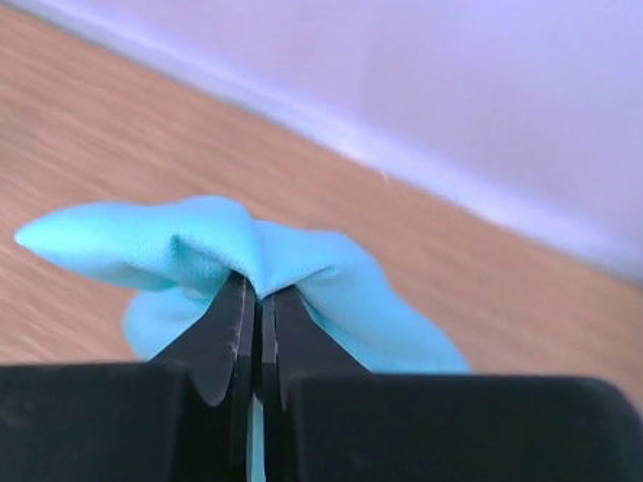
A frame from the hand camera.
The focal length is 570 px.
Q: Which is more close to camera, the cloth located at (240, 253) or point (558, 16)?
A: cloth located at (240, 253)
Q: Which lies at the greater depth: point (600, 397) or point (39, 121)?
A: point (39, 121)
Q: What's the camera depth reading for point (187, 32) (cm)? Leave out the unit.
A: 65.7
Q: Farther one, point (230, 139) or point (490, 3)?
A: point (230, 139)
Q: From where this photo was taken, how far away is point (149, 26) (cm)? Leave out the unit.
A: 67.6
